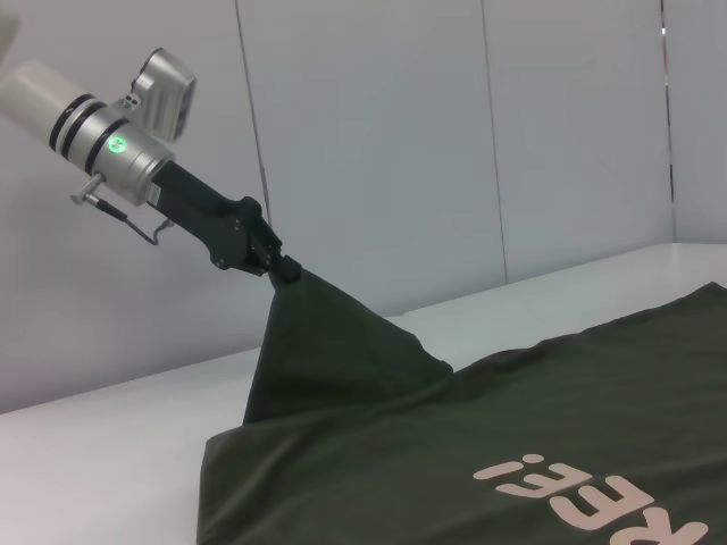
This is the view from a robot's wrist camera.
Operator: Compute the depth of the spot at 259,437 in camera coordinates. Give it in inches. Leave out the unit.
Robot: 20.5
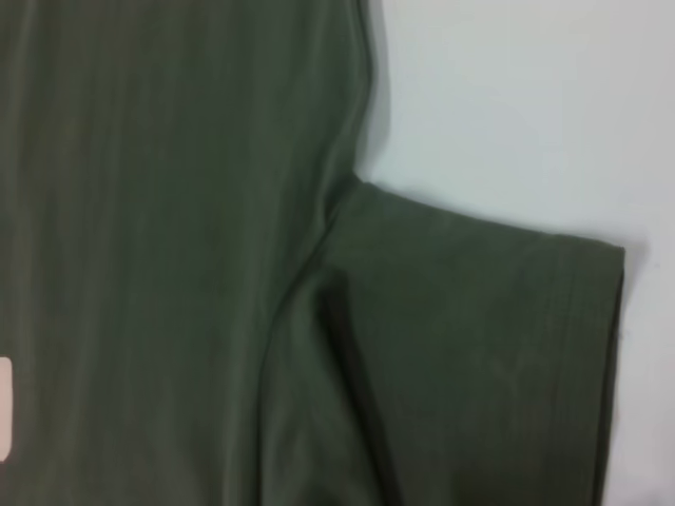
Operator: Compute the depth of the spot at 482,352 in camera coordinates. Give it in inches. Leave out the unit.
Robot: 8.1
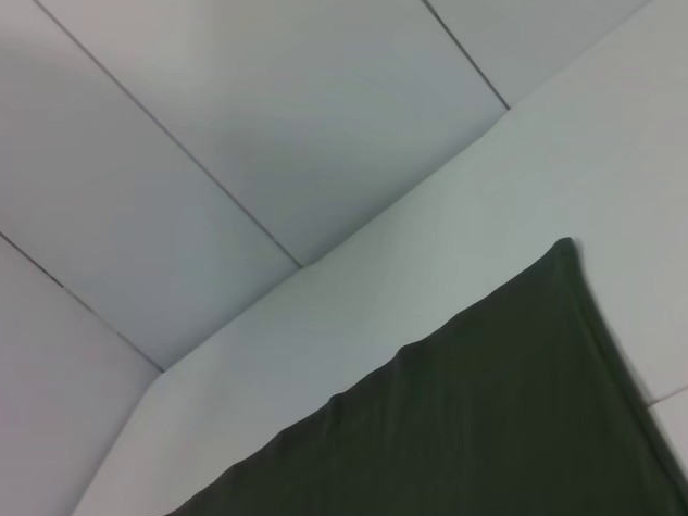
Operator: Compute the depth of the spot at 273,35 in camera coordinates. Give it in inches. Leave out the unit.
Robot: 34.2
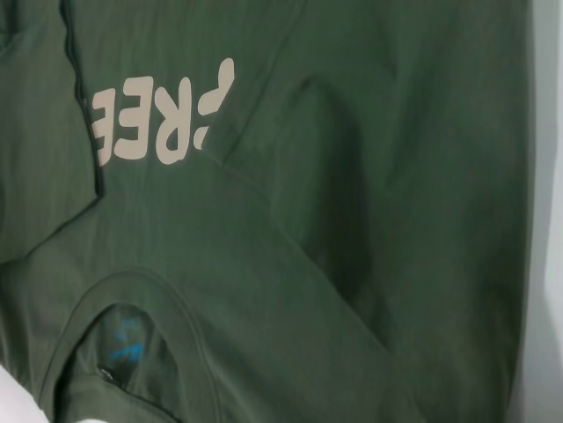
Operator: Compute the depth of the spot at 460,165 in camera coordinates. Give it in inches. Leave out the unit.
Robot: 7.7
